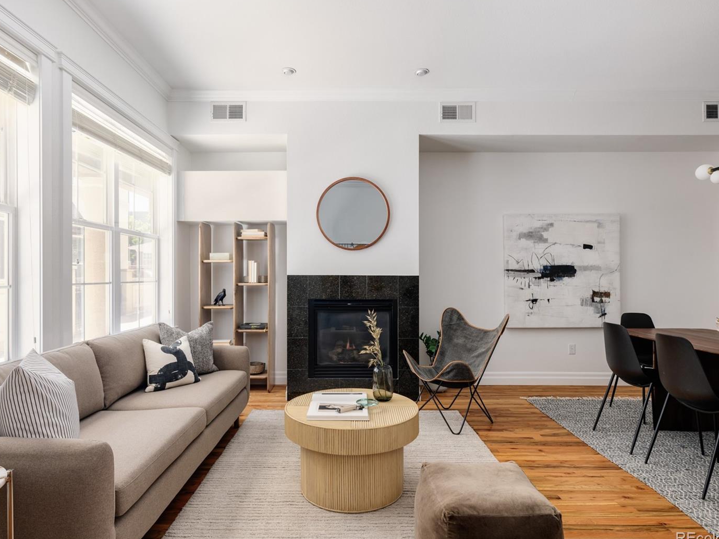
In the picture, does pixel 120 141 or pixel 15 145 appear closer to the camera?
pixel 15 145

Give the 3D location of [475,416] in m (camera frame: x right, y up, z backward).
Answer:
(0.96, -1.23, -3.54)

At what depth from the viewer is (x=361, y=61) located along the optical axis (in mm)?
3427

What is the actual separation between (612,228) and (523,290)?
3.76ft

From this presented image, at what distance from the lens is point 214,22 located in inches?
112

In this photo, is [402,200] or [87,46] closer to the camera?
[87,46]

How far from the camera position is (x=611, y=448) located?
2.89 meters

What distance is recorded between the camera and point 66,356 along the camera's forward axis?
214cm

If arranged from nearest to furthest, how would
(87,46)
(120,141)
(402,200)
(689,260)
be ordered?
(87,46) → (120,141) → (402,200) → (689,260)

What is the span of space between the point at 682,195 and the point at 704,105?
0.98 metres

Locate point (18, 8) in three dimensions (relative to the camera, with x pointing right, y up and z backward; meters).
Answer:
(-1.78, 1.36, -2.13)

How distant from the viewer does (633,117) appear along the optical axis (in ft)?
13.5

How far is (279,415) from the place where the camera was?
3.51 m

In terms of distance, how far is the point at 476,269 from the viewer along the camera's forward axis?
4.62 m

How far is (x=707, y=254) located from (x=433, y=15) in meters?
4.06

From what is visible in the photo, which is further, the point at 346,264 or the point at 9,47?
the point at 346,264

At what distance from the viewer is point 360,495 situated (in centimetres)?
206

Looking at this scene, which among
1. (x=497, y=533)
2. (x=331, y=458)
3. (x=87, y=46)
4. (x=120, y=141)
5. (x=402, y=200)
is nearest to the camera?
(x=497, y=533)

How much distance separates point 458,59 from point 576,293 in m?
2.73

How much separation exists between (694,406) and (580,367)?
87.0 inches

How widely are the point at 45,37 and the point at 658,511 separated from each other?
13.5 ft

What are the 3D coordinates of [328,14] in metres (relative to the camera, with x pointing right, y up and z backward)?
(-0.21, 1.68, -2.77)

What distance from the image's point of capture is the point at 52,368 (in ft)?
6.08
